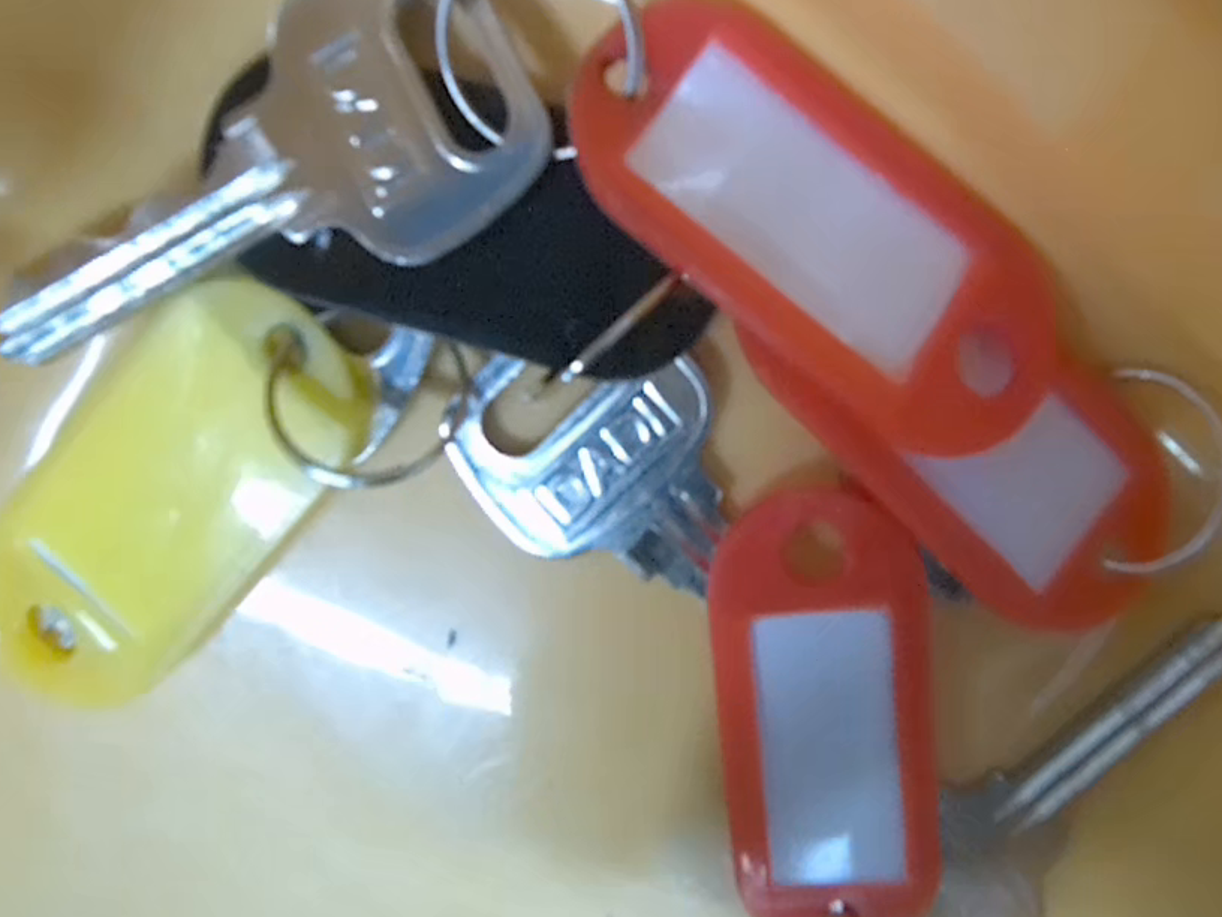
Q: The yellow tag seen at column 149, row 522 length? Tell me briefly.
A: Roughly 4.8 centimetres.
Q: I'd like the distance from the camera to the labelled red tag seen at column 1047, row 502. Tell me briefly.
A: Somewhere near 9.4 centimetres.
